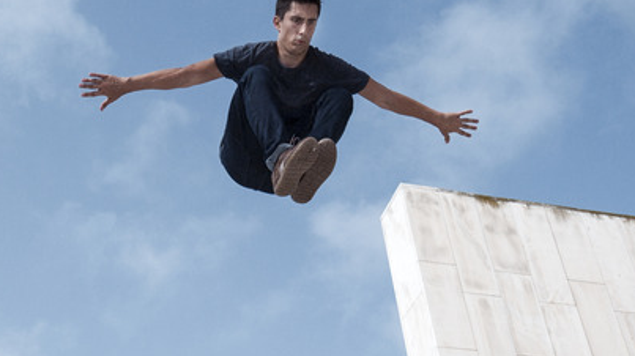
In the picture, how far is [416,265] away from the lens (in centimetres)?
1086

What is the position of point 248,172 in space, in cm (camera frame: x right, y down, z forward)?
(-51, -4, 662)

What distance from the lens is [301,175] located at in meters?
5.79

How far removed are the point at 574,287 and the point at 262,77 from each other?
21.9ft

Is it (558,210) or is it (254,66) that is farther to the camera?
(558,210)

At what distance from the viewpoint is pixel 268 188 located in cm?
678

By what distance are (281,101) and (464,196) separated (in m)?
6.02

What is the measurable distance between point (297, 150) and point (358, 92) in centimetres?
138

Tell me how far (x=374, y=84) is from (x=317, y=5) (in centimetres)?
95

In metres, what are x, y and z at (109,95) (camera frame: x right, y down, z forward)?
(-1.47, -0.59, 6.28)

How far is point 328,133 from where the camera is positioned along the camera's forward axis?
19.9 feet

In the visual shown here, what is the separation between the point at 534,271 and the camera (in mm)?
11424

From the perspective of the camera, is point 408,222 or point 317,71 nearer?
point 317,71

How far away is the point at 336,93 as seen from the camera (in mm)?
6376

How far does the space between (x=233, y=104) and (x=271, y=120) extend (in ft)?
2.19

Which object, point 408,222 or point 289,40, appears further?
point 408,222

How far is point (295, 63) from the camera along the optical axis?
6283mm

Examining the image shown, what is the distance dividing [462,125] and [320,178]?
2020mm

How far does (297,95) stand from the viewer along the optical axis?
6.30m

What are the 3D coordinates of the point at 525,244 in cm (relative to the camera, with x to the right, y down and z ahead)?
(266, 85, 1167)

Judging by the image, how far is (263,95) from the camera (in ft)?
20.0
